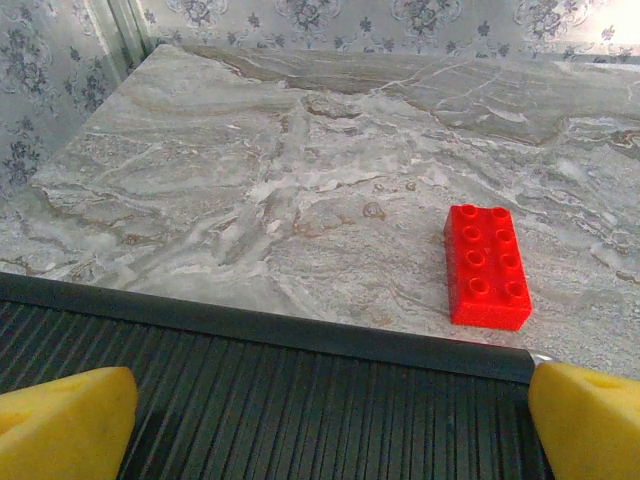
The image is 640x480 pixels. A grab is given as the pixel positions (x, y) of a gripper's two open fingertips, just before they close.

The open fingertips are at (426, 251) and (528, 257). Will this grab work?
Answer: Yes

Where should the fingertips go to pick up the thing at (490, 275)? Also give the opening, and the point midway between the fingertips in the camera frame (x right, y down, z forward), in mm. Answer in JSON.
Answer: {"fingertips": [[425, 265], [533, 275]], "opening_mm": 55, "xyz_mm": [80, 15, 203]}

